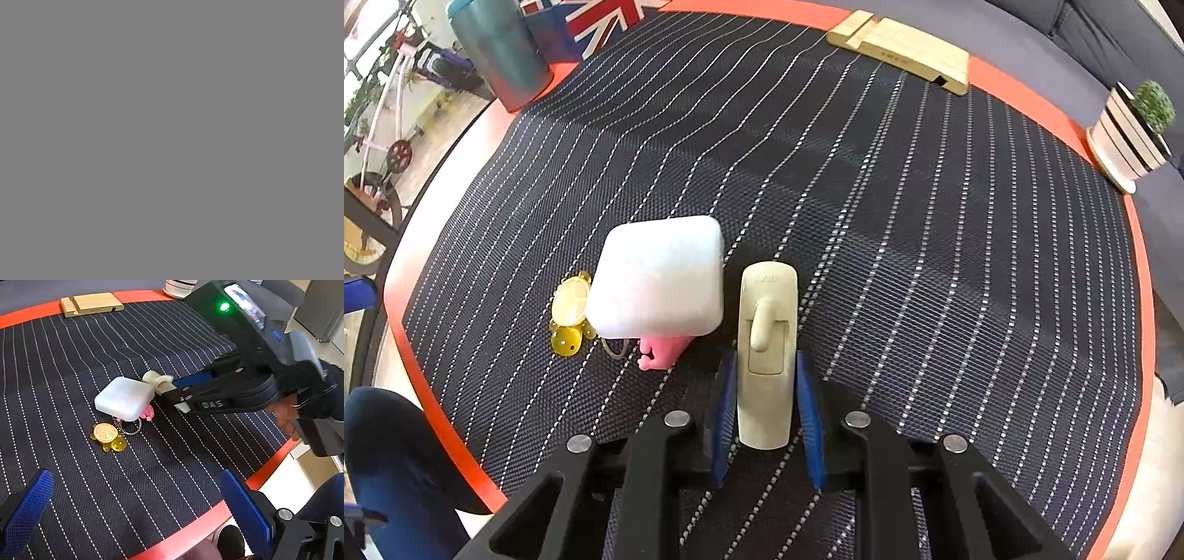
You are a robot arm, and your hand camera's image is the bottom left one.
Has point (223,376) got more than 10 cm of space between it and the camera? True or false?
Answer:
True
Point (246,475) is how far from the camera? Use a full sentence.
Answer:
The distance between the lens and point (246,475) is 9.4 in.
